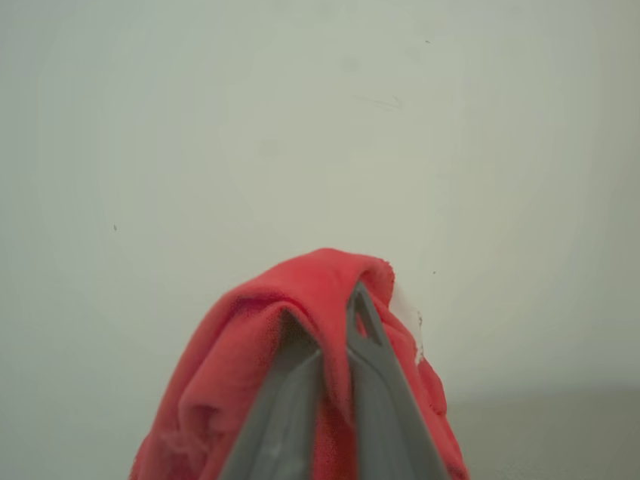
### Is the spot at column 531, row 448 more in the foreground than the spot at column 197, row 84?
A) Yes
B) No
A

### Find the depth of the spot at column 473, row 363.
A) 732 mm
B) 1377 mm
A

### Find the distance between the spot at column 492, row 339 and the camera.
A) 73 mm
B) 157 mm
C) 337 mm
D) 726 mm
D

